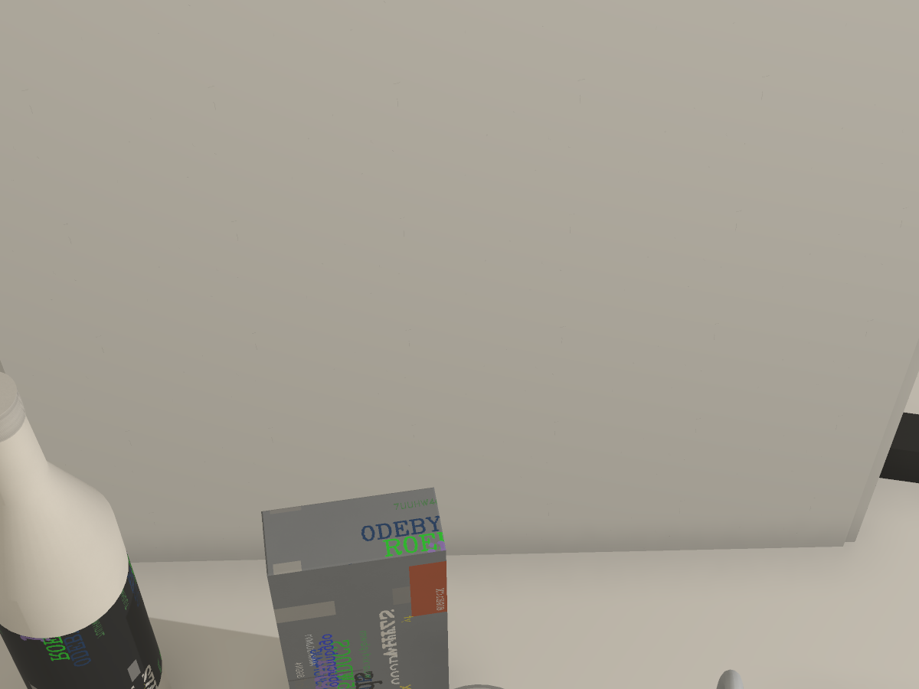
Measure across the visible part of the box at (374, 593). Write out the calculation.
True size: about 9.0 cm
Edges: (273, 603), (446, 587)
Apparent size = sqrt((446 - 273)^2 + (603 - 587)^2) = 174 px
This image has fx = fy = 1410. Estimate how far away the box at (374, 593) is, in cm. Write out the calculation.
Depth = focal length * true size / apparent size = 1410 * 9.0 / 174 = 72.9 cm
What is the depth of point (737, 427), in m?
0.837
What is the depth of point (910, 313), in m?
0.764
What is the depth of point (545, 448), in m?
0.848
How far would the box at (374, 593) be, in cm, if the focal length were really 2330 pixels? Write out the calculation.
Depth = focal length * true size / apparent size = 2330 * 9.0 / 174 = 120.5 cm
